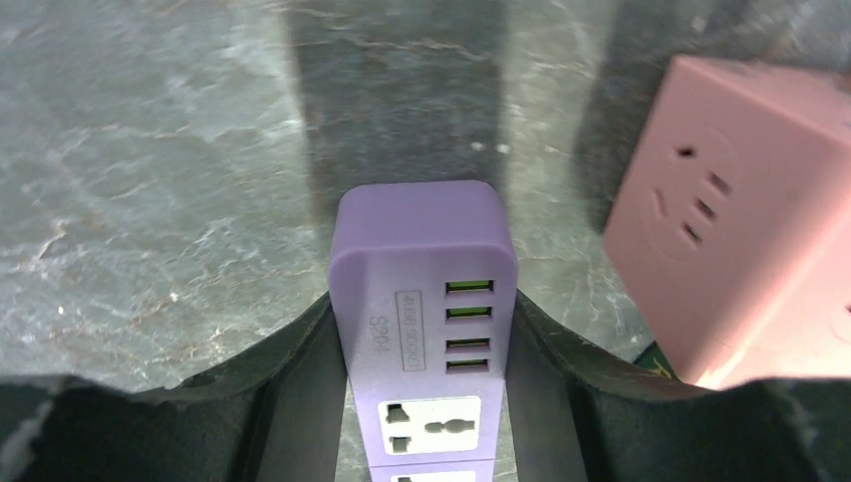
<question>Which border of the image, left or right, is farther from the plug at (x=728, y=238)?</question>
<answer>left</answer>
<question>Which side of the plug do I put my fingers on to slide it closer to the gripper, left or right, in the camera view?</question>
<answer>right</answer>
